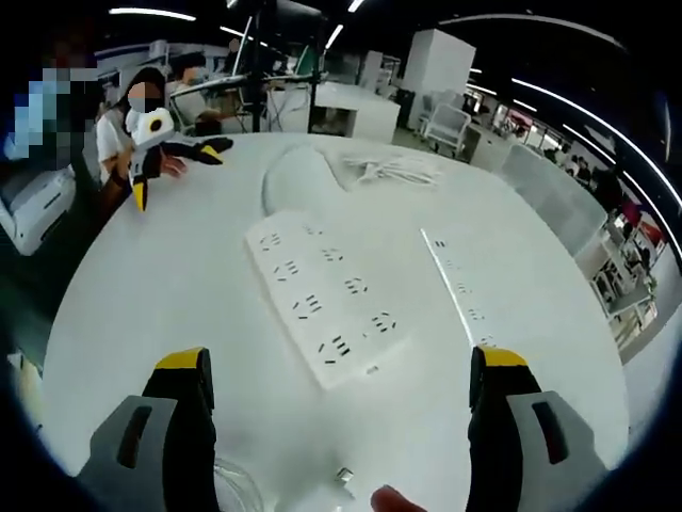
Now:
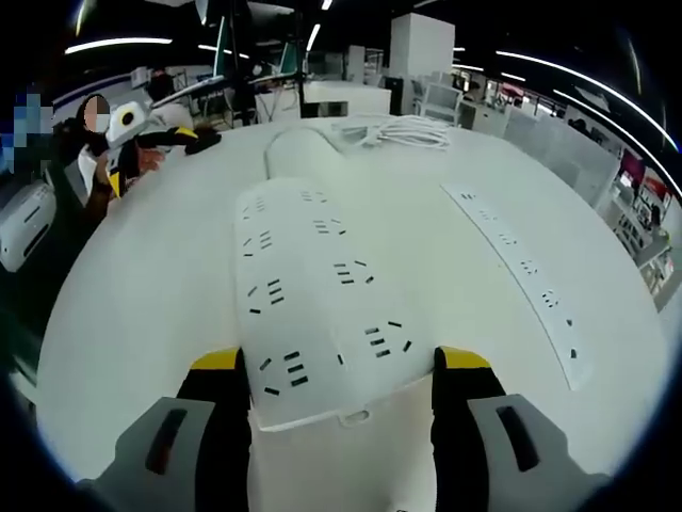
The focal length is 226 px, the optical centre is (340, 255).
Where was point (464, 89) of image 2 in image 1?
[473, 110]
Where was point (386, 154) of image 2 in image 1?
[380, 188]
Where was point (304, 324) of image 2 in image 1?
[299, 340]
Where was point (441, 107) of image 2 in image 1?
[447, 127]
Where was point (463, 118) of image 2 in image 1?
[467, 141]
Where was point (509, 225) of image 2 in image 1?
[472, 274]
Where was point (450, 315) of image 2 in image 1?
[399, 344]
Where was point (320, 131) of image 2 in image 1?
[324, 154]
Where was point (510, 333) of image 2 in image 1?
[445, 364]
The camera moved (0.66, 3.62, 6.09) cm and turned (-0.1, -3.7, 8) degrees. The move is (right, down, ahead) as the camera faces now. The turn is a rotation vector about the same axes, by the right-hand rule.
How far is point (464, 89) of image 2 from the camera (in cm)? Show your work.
Match in image 1: (473, 110)
Lens distortion: too large to triangulate
Estimated depth: about 316.0 cm
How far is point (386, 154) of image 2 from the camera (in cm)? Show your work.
Match in image 1: (380, 188)
Lens distortion: too large to triangulate
Estimated depth: about 34.3 cm
